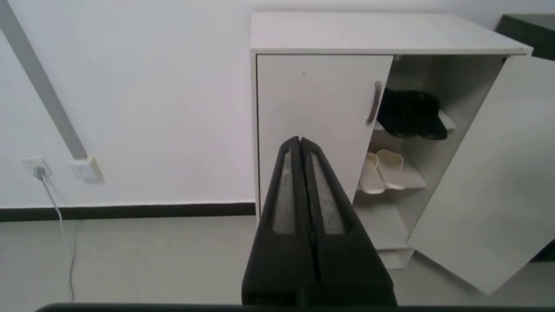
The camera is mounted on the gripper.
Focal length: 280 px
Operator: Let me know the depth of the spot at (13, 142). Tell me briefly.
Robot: Its depth is about 96.0 cm.
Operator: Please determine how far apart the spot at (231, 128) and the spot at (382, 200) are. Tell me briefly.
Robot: Just about 65.5 cm.
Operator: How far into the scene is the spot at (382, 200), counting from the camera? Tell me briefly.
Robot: 113.2 cm, roughly.
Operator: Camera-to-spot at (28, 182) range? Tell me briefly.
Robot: Maybe 107.5 cm.
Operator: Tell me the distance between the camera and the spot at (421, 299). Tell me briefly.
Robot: 98.8 cm, roughly.
